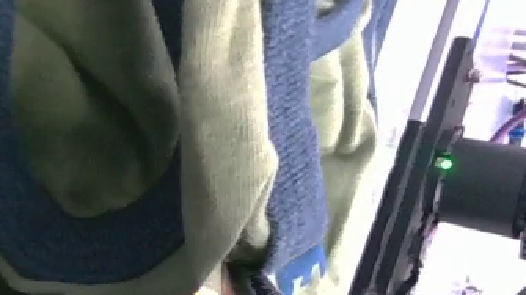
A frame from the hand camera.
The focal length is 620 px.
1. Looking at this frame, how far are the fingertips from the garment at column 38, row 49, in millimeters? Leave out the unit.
61
